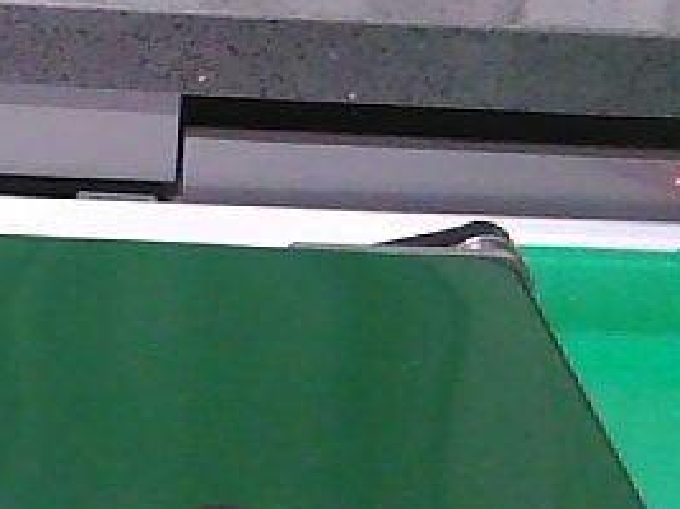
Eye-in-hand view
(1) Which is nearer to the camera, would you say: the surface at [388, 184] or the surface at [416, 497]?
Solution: The surface at [416, 497].
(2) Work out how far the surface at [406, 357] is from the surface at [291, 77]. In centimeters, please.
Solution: About 23.5 cm.
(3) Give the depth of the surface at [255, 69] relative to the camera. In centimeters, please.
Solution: About 56.1 cm.
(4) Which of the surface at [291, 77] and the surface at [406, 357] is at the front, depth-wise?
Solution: The surface at [406, 357].
